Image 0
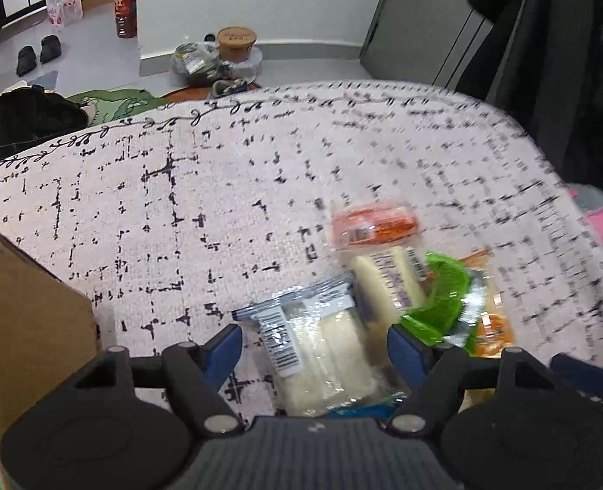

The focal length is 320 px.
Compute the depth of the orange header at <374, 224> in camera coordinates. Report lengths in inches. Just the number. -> 7.6
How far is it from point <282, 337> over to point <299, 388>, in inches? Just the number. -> 1.0
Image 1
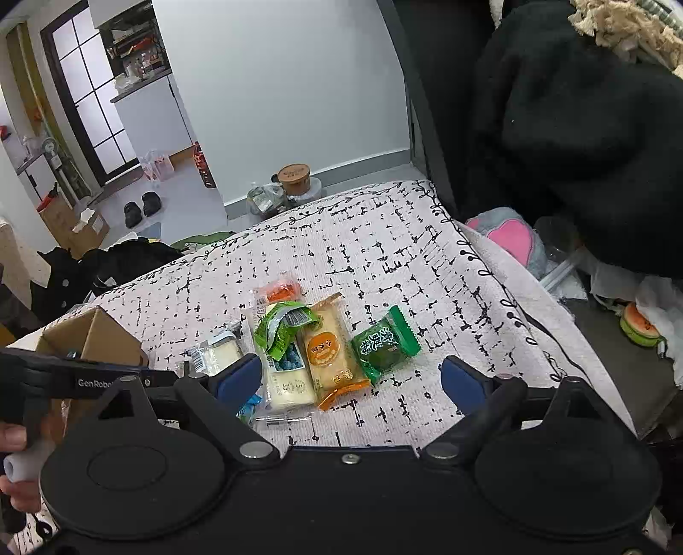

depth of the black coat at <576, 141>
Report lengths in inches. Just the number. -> 7.9
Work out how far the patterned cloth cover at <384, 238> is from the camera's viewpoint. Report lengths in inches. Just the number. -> 14.8
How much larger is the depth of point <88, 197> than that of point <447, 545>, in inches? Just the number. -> 85.9
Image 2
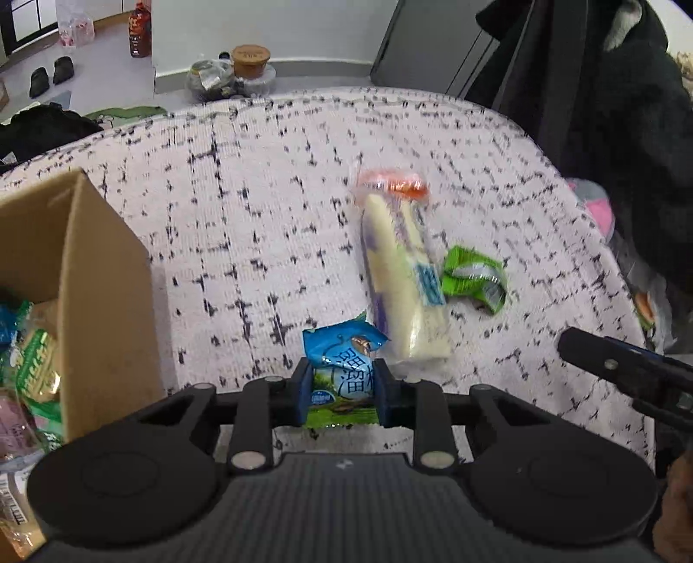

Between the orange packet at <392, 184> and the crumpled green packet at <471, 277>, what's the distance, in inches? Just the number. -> 3.5
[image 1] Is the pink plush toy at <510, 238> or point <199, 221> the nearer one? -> pink plush toy at <510, 238>
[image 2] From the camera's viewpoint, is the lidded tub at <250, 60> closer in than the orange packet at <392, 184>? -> no
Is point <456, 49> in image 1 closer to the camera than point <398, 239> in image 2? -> no
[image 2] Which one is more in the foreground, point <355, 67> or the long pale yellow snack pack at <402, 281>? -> long pale yellow snack pack at <402, 281>
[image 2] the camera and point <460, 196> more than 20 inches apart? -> no
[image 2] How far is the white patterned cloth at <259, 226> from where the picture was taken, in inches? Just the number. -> 8.4
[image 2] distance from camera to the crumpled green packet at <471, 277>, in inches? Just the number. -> 8.1
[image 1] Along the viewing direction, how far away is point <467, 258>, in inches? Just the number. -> 11.0
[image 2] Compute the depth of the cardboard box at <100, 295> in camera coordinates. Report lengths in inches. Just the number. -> 3.9
